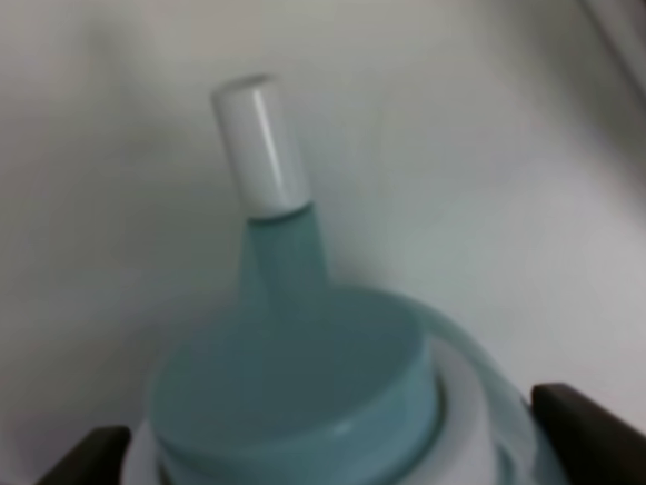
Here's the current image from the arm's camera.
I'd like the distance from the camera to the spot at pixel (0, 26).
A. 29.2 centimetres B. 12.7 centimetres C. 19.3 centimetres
B.
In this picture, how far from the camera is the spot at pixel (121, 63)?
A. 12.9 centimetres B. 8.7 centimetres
A.
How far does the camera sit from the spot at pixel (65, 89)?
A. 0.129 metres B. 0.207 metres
A.
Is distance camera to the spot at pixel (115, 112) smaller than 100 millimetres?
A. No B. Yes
A.
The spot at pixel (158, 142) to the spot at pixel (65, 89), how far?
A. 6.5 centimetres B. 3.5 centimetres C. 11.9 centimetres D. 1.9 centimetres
D.
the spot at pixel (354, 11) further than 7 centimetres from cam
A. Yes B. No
A.
